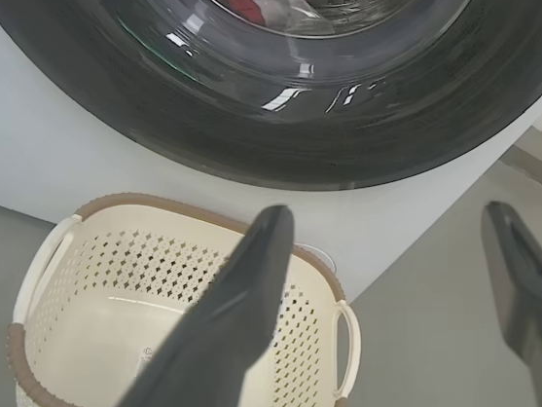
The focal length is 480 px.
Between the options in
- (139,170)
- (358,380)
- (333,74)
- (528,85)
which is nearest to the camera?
(528,85)

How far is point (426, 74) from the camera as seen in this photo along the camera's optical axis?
1.224ft

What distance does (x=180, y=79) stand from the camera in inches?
16.03

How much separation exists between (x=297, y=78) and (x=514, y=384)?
652mm

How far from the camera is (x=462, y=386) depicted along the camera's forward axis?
71.6 centimetres

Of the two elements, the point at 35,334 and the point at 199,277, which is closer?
the point at 35,334

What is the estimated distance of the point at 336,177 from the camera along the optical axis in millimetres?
440

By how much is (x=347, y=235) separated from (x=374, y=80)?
8.88 inches

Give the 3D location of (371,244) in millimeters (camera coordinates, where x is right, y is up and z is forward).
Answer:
(123, -53, 578)

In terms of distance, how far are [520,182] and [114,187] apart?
1.183m

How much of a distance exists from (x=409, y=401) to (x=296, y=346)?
0.208 m

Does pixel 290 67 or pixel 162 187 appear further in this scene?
pixel 162 187

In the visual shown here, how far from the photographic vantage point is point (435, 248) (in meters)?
0.901

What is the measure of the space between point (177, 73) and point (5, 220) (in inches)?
12.56

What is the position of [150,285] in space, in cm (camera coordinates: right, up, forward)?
(-13.2, -9.3, 60.6)

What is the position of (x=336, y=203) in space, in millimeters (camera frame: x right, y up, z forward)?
(74, -3, 535)

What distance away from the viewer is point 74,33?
38.3 centimetres

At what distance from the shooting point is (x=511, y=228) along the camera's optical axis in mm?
81

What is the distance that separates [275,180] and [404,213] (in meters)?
0.171

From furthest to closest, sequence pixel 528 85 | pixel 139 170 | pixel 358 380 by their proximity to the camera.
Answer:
pixel 358 380
pixel 139 170
pixel 528 85

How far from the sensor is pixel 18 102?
0.481m

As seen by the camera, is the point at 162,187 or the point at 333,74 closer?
the point at 333,74

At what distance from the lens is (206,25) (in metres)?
0.426
